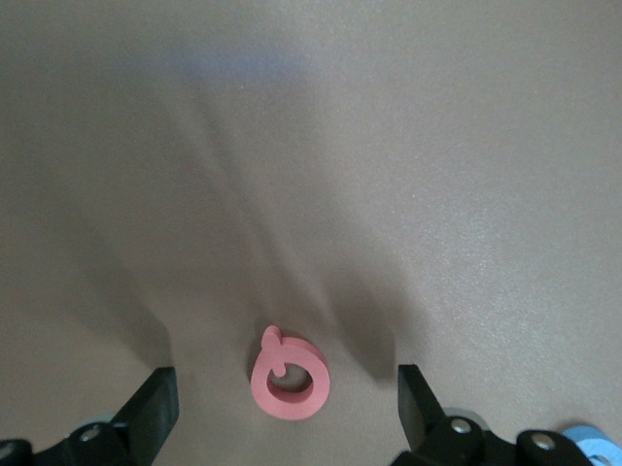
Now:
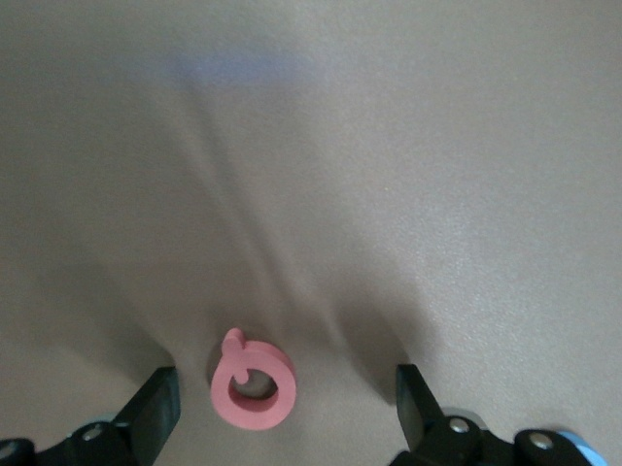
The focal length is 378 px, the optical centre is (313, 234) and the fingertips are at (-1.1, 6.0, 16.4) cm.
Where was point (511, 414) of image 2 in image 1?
[534, 408]
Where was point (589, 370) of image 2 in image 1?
[609, 366]
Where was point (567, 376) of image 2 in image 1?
[587, 372]
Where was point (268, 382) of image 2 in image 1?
[303, 376]
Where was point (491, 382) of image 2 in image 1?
[513, 377]
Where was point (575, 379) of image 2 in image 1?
[596, 375]
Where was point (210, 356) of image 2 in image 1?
[249, 351]
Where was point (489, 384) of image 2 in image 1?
[511, 379]
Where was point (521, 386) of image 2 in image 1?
[543, 382]
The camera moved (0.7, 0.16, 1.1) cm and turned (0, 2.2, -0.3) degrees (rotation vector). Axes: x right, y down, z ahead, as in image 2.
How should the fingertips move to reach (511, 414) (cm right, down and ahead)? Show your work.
Same point in image 1: (534, 408)
Lens distortion: small
With the camera's turn undone = (534, 408) rotated by (0, -2.2, 0.3) degrees = (514, 405)
Parallax in y = 405 - 414 = -9 px, too small to triangulate
Depth by eye ≈ 14.8 cm
Right of the camera ≈ 7.9 cm
Down from the camera ≈ 7.1 cm
From the fingertips = (right, down, depth) - fingertips = (7.9, 7.1, 14.8) - (-1.1, 6.0, 16.4) = (9.0, 1.1, -1.6) cm
Would the fingertips close on that exact spot? no
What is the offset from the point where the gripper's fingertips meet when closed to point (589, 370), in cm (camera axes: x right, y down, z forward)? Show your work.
Same point in image 1: (609, 366)
Lens distortion: small
With the camera's turn undone = (609, 366) rotated by (0, -2.2, 0.3) degrees = (586, 364)
Parallax in y = 364 - 370 = -6 px, too small to triangulate
Depth by eye ≈ 14.5 cm
Right of the camera ≈ 10.8 cm
Down from the camera ≈ 5.3 cm
From the fingertips = (right, down, depth) - fingertips = (10.8, 5.3, 14.5) - (-1.1, 6.0, 16.4) = (11.9, -0.7, -1.9) cm
Would the fingertips close on that exact spot? no
